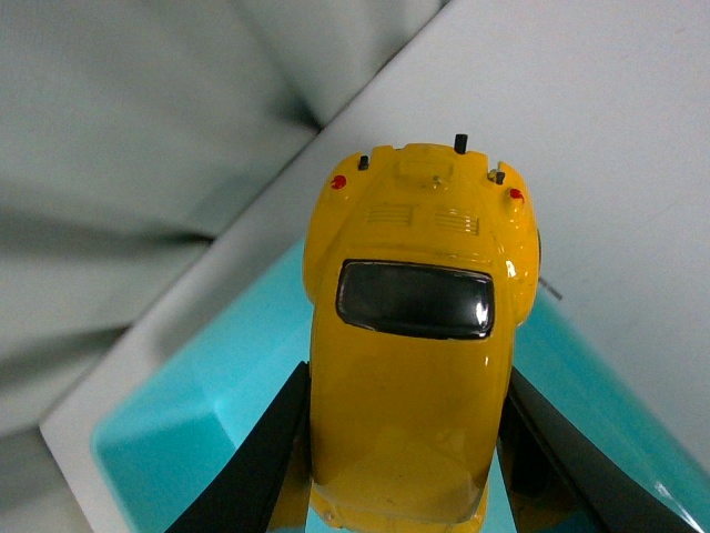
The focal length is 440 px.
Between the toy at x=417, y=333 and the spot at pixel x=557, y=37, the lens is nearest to the toy at x=417, y=333.
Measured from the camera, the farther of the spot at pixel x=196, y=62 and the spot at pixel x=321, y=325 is the spot at pixel x=196, y=62.
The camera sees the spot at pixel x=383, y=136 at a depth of 33 cm.
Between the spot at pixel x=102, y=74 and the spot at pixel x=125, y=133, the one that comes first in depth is the spot at pixel x=102, y=74.
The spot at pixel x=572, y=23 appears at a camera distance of 30 cm.
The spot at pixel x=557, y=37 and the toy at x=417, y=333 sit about 32 cm from each other.
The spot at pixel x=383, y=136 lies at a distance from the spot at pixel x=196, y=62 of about 15 cm.
